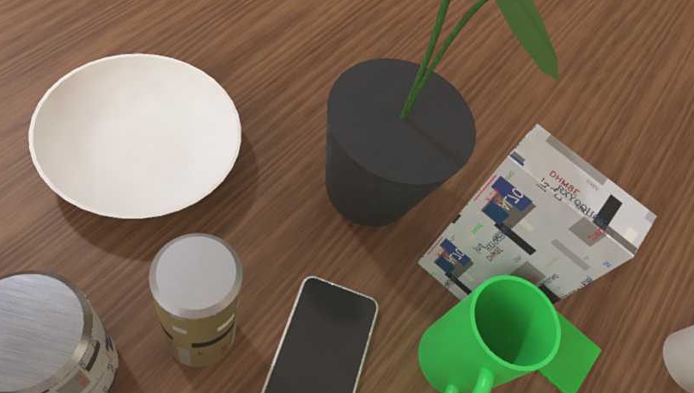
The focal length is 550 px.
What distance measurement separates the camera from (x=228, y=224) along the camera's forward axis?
1.578ft

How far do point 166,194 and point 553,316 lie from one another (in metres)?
0.326

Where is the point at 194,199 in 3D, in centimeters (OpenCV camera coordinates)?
(-12.5, 0.2, 45.0)

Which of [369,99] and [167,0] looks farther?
[167,0]

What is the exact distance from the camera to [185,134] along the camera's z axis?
51.1 cm

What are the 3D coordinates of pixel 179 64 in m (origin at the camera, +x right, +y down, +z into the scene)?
(-0.156, -0.124, 0.512)

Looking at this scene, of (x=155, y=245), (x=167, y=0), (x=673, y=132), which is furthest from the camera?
(x=673, y=132)

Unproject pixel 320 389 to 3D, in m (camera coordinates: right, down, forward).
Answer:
(-0.020, 0.148, 0.422)

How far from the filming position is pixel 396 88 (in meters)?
0.450

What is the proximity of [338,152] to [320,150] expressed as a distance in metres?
0.121

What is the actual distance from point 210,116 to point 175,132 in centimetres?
3.6

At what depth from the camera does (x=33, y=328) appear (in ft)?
1.004

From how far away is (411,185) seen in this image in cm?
40.9

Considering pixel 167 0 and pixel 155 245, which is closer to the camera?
pixel 155 245

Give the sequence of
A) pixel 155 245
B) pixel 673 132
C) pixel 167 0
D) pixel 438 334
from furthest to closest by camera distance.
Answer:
pixel 673 132 > pixel 167 0 > pixel 155 245 > pixel 438 334

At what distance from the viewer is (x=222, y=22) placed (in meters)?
0.593

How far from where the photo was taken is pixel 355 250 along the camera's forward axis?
19.48 inches

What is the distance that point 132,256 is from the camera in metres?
0.449

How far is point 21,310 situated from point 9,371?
0.112ft

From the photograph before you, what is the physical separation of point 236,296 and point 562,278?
22.5 cm

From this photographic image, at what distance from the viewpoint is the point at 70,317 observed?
0.313m

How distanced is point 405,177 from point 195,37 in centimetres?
30.4
